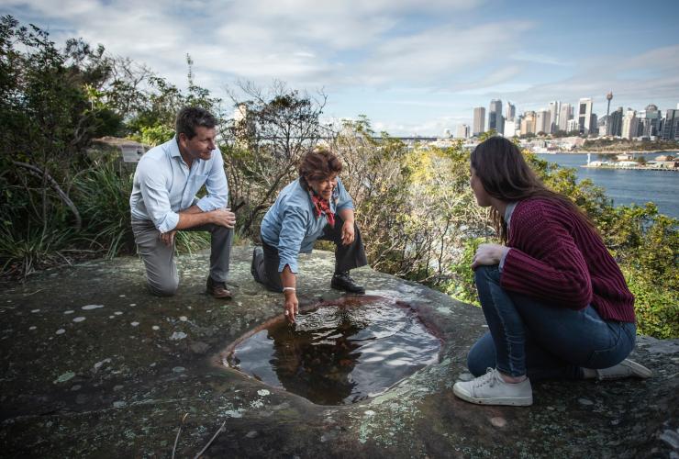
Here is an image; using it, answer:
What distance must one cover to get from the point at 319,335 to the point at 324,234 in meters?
1.11

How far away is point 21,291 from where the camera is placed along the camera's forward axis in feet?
11.9

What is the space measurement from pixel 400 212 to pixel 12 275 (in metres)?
6.58

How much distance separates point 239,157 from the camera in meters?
7.56

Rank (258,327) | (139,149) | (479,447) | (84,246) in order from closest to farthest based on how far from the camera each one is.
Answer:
(479,447), (258,327), (84,246), (139,149)

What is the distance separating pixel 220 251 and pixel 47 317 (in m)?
1.36

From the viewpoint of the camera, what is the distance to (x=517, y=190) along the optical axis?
6.47ft

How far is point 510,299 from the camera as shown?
1.95m

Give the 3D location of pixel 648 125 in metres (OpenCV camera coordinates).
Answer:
(30.18, -10.18, 40.50)

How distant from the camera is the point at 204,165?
12.0 ft

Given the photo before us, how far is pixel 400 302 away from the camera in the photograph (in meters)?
3.89

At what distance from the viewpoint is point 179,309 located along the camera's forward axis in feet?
11.1

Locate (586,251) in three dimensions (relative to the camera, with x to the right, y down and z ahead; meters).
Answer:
(1.14, 0.10, 1.91)

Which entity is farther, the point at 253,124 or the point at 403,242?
the point at 403,242

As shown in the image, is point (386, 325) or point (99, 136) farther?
point (99, 136)

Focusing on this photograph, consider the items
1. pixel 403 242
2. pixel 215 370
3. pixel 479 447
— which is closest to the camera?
pixel 479 447

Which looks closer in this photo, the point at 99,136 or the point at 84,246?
the point at 84,246

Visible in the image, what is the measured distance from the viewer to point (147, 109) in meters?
10.6

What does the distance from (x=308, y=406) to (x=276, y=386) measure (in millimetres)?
425

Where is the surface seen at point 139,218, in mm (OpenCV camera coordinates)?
(-1715, -90, 3545)

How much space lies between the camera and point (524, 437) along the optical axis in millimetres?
1832

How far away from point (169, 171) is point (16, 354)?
1.64 metres

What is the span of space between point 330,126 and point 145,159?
4995 millimetres
